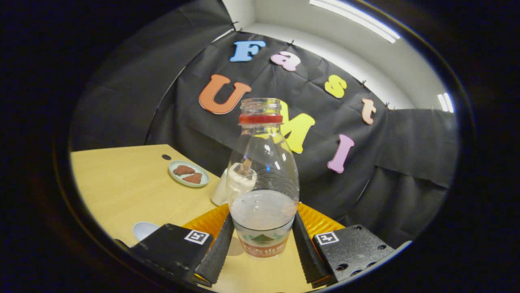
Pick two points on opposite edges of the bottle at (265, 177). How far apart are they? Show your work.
Actual span: about 5.4 cm
Opposite edges: (226, 177), (297, 177)
Span in pixels = 297 - 226 = 71 px
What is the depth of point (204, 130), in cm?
77.5
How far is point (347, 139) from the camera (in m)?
0.844
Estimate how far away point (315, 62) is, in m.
0.862
